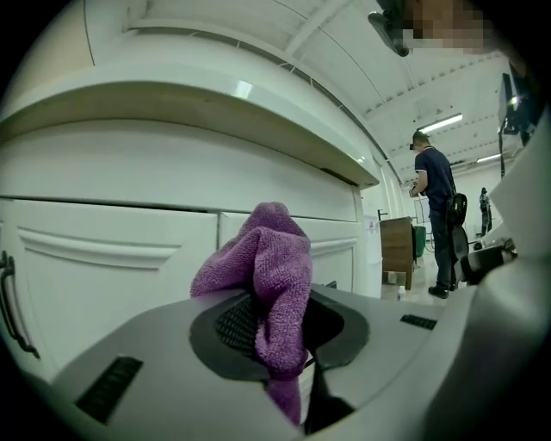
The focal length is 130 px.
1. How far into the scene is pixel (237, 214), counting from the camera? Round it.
Close to 12 cm.
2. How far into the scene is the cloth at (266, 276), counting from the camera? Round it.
Close to 7 cm.
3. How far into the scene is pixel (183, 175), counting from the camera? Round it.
Close to 10 cm.
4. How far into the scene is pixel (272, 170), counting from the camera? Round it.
Close to 16 cm.
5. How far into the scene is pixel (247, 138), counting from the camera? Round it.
Close to 14 cm.
